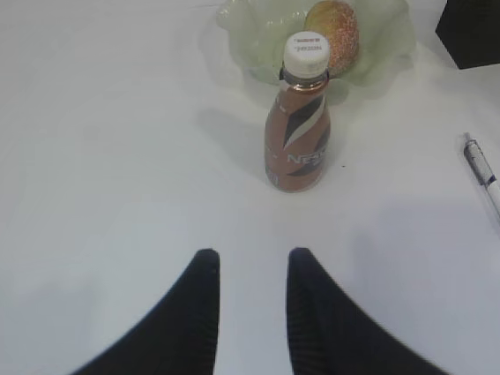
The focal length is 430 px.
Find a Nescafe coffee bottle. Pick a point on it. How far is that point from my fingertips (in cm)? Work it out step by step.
Where the fingertips would meet: at (252, 280), depth ≈ 12.0 cm
Nescafe coffee bottle: at (298, 124), depth ≈ 34.7 cm
Forward = object depth − fingertip depth = 34.7 − 12.0 = 22.7 cm
Right of the fingertips ≈ 4.1 cm
Down from the fingertips ≈ -6.5 cm
Distance = √(forward² + right² + down²) = √(22.7² + 4.1² + (-6.5)²) = 24.0 cm
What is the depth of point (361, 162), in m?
0.45
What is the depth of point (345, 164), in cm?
44.6
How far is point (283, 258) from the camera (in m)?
0.39
